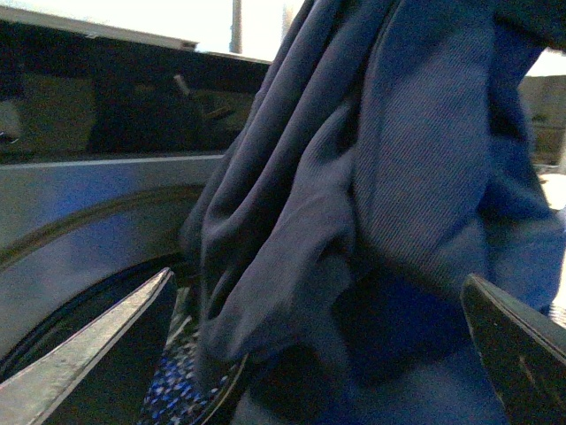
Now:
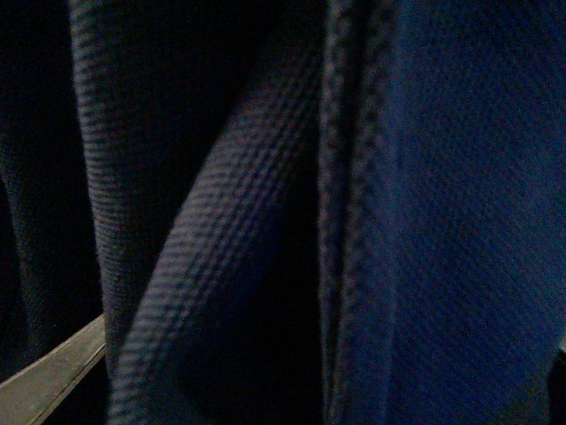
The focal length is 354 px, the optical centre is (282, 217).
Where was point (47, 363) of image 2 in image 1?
on the gripper
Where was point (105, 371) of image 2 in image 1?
on the gripper
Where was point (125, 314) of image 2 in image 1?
on the gripper
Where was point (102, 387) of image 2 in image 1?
on the gripper
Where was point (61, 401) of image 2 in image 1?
on the gripper
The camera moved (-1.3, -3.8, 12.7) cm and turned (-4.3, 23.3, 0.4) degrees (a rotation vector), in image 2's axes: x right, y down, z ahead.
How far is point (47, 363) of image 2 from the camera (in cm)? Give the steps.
Match in image 1: it moves with the camera, so can't triangulate
Depth by eye ≈ 6.4 cm
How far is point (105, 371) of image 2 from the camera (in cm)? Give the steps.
Match in image 1: it moves with the camera, so can't triangulate
Depth by eye ≈ 6.8 cm
